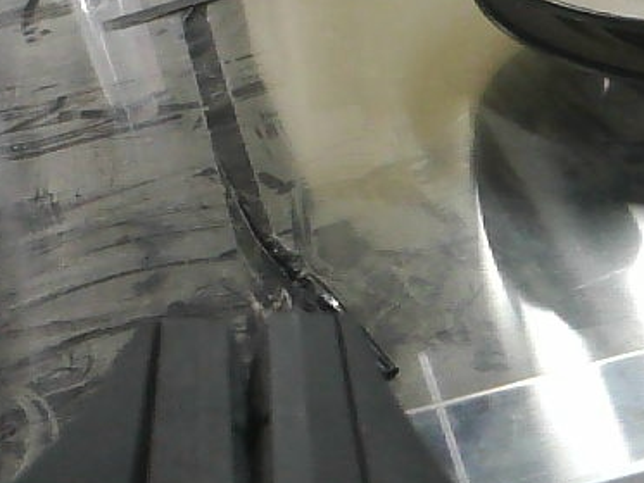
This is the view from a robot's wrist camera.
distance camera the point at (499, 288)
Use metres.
That's 0.326 m.

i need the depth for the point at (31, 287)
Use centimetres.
Approximately 36.3 cm.

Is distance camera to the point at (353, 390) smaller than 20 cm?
yes

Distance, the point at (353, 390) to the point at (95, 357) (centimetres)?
Somewhere around 24.9 cm.

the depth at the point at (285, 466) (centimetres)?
Approximately 8.6 cm.

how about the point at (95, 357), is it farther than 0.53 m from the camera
no

